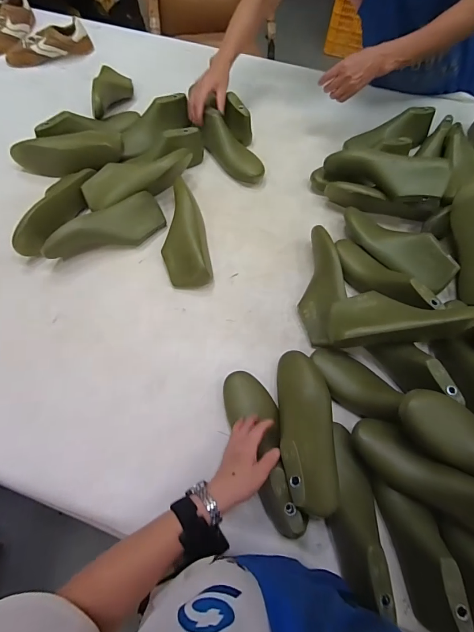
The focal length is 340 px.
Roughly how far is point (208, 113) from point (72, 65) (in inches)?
23.65

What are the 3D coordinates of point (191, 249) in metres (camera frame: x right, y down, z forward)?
(-0.092, -0.133, 0.689)

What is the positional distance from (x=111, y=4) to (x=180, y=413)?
8.261 feet

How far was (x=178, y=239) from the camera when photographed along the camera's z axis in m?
0.697

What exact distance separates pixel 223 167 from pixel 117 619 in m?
0.876

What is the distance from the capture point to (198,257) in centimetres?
69.1

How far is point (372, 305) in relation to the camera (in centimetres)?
61.8

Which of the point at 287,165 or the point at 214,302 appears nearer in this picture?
the point at 214,302

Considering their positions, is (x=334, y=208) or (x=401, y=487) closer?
(x=401, y=487)

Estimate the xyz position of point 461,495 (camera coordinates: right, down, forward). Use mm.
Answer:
(306, 244, 469)

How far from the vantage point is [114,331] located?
68.2 centimetres

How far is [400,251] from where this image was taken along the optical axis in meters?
0.708

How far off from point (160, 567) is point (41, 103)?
54.29 inches

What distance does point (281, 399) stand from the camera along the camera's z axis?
1.950 ft

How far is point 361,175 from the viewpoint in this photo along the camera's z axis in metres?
0.759

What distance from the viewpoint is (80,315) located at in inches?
27.33

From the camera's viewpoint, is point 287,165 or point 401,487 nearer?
point 401,487

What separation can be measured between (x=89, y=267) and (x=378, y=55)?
2.639 feet

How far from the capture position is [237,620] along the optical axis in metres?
0.222

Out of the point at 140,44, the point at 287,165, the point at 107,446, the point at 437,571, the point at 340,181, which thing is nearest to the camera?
the point at 437,571

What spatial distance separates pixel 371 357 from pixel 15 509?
1399mm

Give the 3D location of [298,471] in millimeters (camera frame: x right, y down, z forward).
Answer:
(86, 216, 475)

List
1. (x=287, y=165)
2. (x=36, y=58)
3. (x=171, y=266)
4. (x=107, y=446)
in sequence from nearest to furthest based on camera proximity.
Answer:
(x=107, y=446)
(x=171, y=266)
(x=287, y=165)
(x=36, y=58)
